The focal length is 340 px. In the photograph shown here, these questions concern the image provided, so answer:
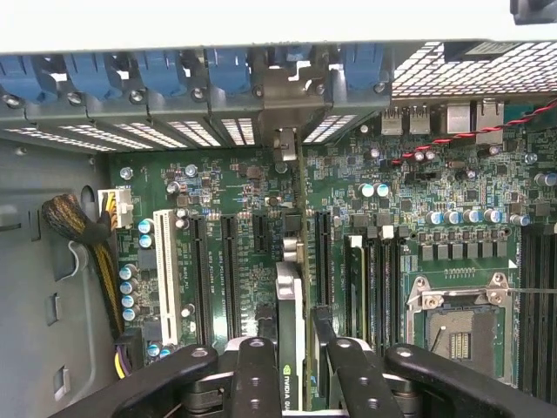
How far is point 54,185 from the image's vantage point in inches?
6.76

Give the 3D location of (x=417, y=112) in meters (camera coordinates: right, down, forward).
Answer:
(0.086, -0.062, 0.209)

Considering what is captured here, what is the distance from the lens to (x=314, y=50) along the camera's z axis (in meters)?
0.11

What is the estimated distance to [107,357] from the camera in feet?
0.71

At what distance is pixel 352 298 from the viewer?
9.00 inches

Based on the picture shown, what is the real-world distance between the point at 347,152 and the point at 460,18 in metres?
0.15

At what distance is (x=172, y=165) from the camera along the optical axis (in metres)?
0.22

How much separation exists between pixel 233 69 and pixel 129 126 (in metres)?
0.06

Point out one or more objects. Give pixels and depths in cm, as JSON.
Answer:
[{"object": "gpu", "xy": [290, 335], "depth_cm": 14.9}, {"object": "motherboard", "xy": [417, 186], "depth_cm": 22.9}]

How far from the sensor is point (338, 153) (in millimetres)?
226

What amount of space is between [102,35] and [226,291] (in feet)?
0.59

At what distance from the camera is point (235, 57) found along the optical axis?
99mm

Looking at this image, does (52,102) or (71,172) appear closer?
(52,102)

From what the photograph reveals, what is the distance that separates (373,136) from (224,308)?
0.15m

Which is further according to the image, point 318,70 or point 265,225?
point 265,225

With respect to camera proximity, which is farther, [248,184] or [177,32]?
[248,184]

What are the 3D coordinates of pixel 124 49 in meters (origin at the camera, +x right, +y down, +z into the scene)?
(-0.033, -0.035, 0.073)

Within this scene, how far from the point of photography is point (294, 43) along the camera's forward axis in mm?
75
